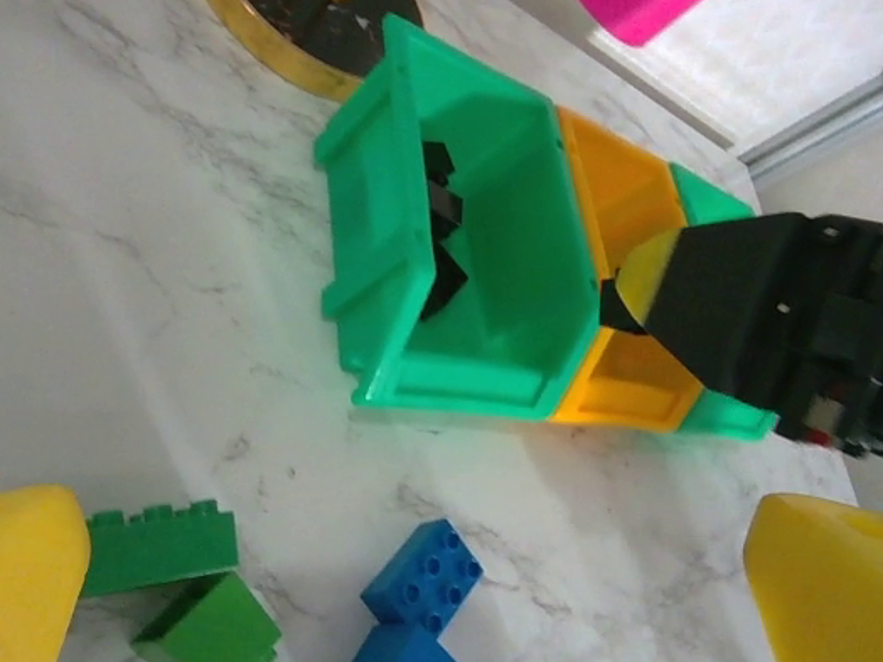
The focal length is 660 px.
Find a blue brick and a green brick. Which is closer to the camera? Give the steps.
Blue brick: at (432, 575), depth ~ 27.7 cm
Green brick: at (165, 544), depth ~ 21.1 cm
Depths: 21.1 < 27.7
Closer to the camera: green brick
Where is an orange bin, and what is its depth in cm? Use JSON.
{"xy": [631, 384], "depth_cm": 37.9}
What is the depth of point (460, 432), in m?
0.350
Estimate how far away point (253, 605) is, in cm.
22.0
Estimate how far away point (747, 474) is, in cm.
52.3
